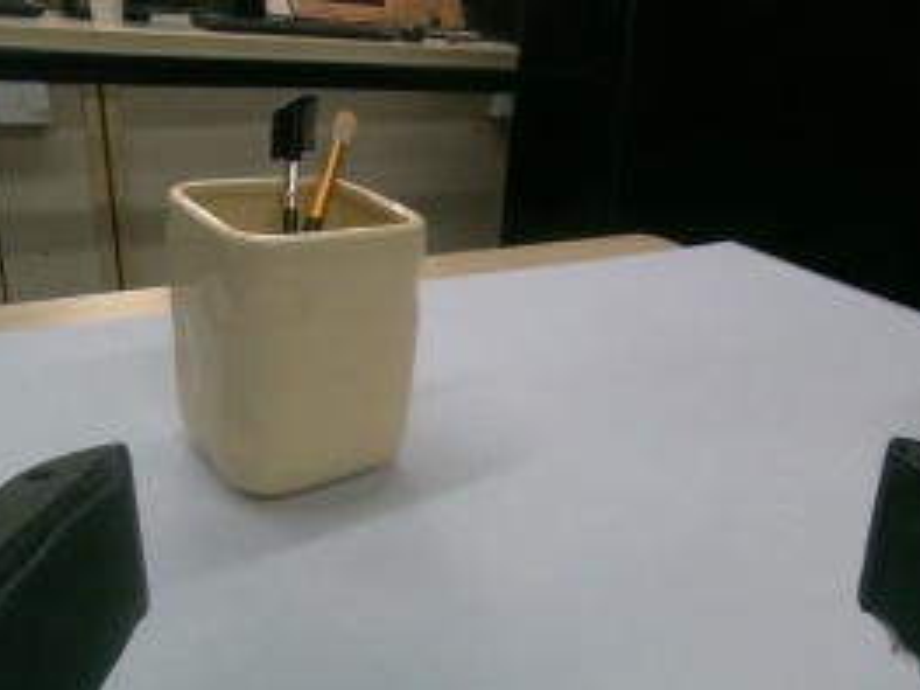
Planning a pinch grasp on the cup at (295, 302): how wide is it? [cm] Roughly is fine. Digits only.
Answer: 9
